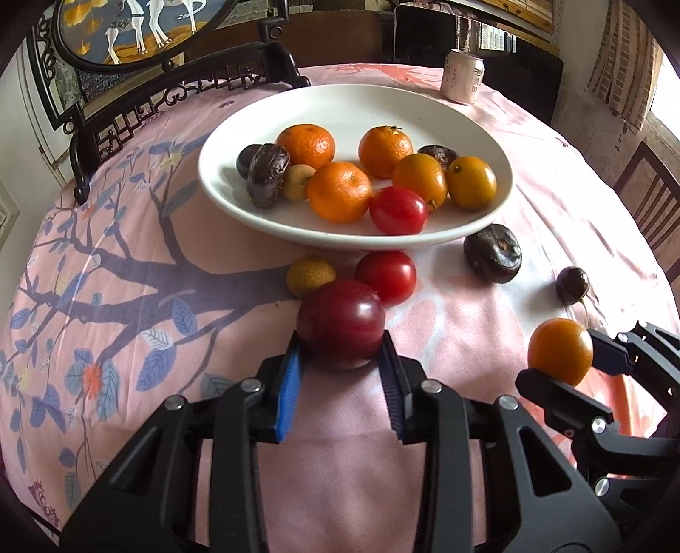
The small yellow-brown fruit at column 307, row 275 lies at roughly 12.9 cm from the camera.
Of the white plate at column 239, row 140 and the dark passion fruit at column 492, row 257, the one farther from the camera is the white plate.
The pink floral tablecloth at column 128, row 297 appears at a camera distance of 14.0 cm.
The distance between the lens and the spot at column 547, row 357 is 8.2 cm.
